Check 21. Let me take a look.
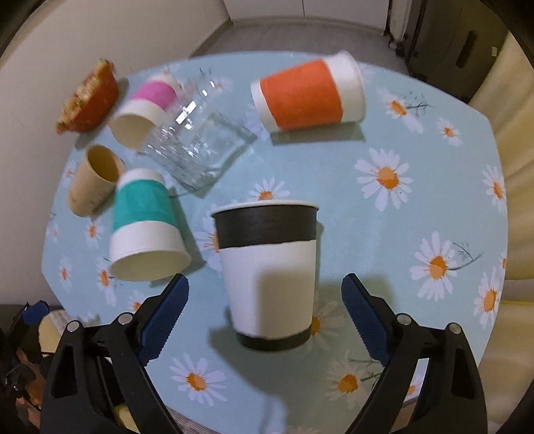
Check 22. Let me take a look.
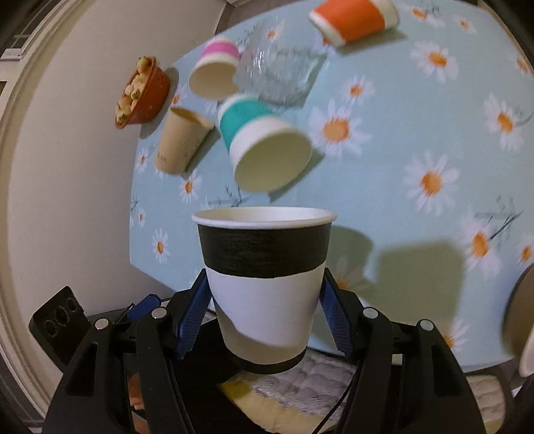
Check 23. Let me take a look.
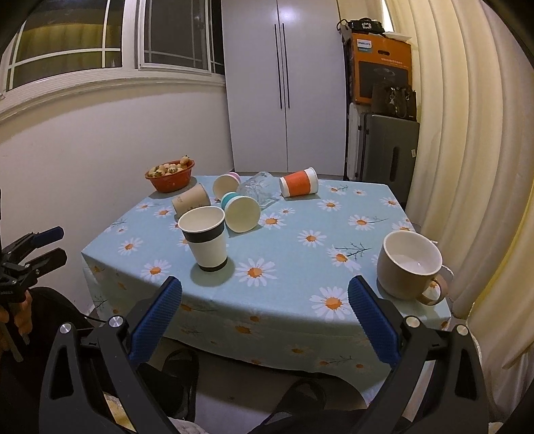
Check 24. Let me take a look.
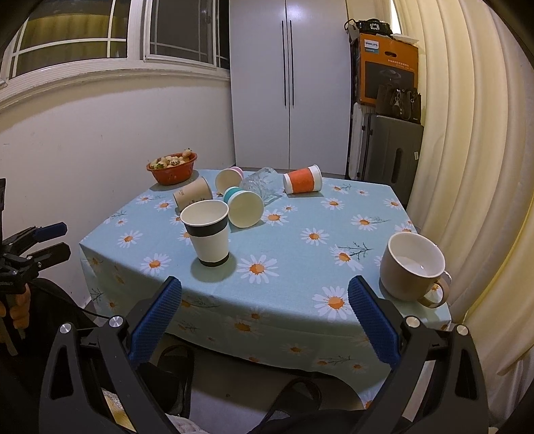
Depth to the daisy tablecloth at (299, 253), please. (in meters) 0.351
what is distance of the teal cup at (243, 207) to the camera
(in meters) 0.404
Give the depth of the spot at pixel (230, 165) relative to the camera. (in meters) 1.890
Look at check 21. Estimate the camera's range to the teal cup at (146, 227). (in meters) 0.136
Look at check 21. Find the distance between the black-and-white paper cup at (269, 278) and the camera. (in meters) 0.109
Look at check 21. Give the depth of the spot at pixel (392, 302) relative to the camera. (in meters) 0.142
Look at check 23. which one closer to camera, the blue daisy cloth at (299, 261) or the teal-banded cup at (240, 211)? blue daisy cloth
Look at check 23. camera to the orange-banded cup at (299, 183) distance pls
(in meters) 0.523
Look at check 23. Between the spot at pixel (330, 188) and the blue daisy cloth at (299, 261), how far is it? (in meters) 0.325
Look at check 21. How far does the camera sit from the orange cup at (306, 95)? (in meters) 0.143
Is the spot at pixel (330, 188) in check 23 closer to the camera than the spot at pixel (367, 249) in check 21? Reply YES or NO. NO
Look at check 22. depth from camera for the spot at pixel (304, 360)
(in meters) 0.417
